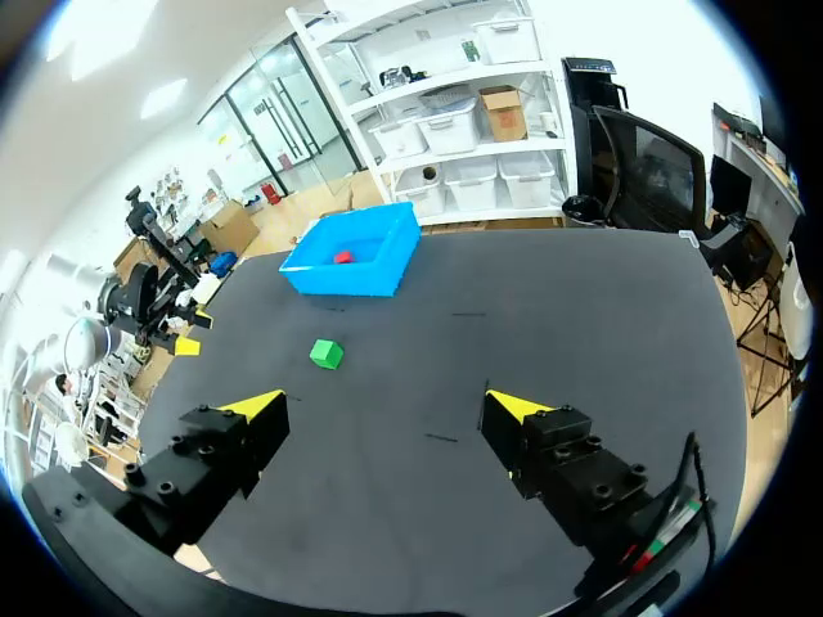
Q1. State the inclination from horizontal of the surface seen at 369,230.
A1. 84°

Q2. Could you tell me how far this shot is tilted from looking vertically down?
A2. 44°

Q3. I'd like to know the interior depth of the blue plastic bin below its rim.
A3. 2.7 inches

